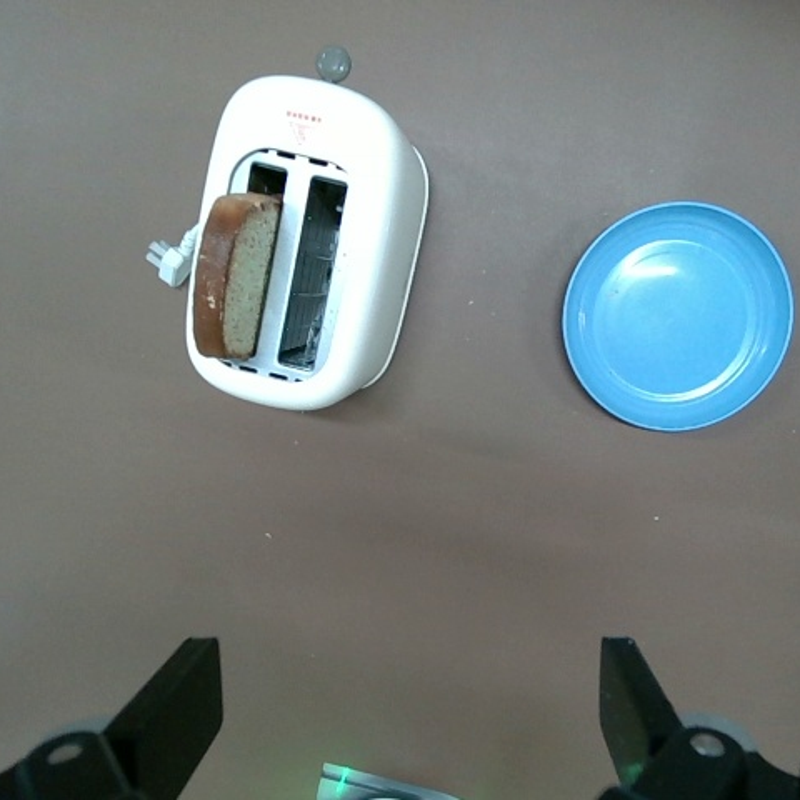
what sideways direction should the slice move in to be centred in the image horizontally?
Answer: Right
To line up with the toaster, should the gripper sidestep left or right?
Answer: Left
